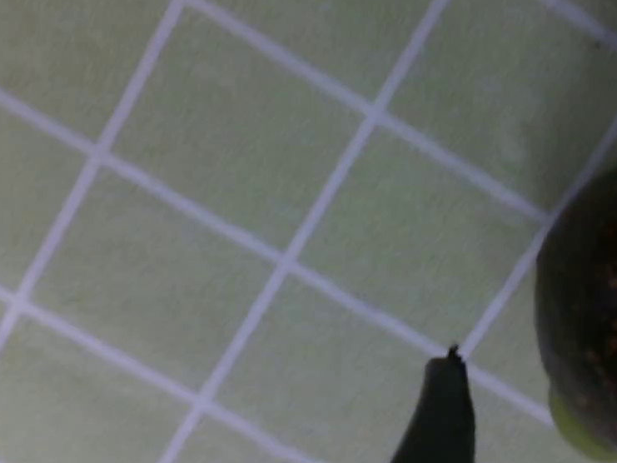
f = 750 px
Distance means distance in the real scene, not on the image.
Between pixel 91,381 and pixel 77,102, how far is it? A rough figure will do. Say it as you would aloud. three inches
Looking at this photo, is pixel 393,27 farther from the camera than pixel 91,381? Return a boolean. false
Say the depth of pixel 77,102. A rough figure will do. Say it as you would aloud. seven inches
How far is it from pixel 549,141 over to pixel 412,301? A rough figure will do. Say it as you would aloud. two inches
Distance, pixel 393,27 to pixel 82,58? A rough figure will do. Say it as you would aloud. three inches
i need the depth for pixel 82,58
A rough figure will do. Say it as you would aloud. seven inches
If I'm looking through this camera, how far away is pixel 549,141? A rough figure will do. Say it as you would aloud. seven inches
